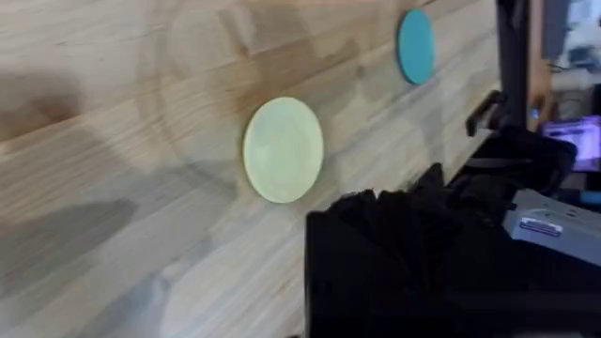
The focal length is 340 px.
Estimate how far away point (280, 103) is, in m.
0.366
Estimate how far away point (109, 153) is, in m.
0.260
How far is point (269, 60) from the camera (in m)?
0.359
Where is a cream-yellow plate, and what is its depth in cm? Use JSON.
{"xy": [283, 137], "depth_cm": 37.8}
